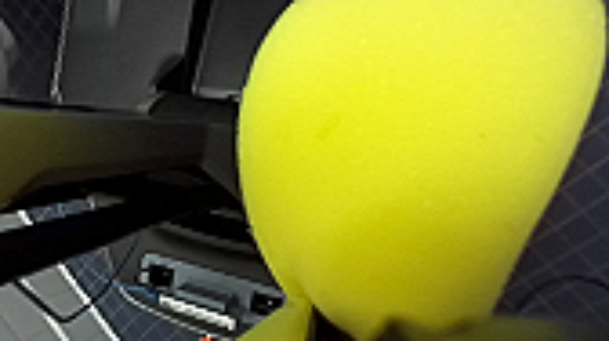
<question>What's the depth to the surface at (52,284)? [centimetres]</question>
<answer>Roughly 93.1 centimetres</answer>
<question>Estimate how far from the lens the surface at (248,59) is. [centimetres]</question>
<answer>Roughly 43.8 centimetres</answer>
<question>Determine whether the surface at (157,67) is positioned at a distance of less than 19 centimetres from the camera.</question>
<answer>No</answer>
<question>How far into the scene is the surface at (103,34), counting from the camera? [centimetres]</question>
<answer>Roughly 46.4 centimetres</answer>
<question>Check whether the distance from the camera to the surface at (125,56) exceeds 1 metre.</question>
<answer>No</answer>
